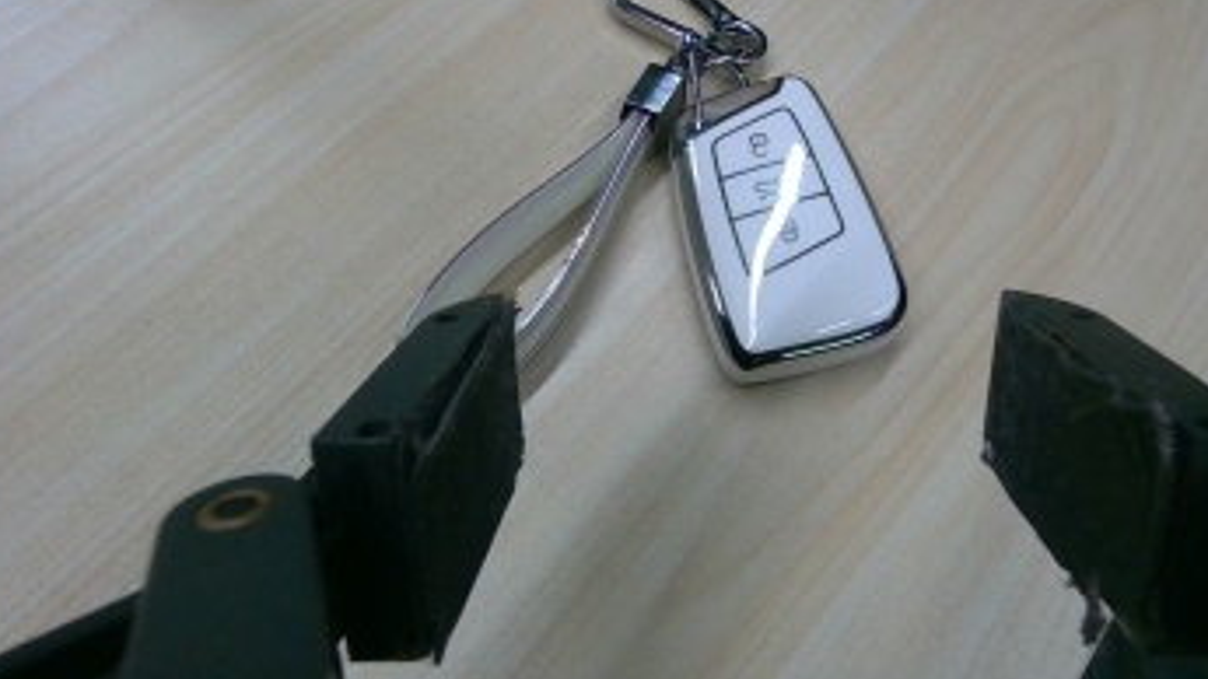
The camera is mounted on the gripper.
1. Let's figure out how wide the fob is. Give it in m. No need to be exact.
Approx. 0.04 meters
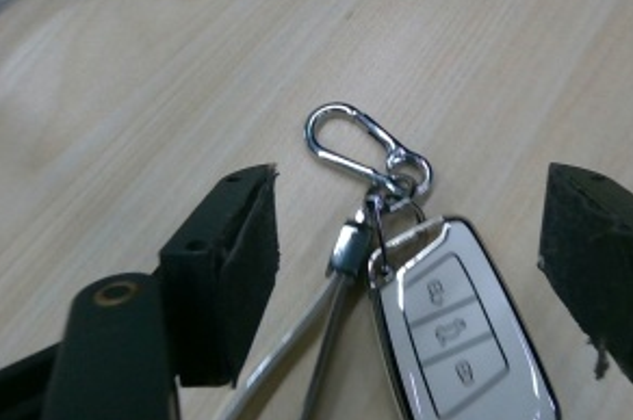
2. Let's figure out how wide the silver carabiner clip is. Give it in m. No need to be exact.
Approx. 0.02 meters
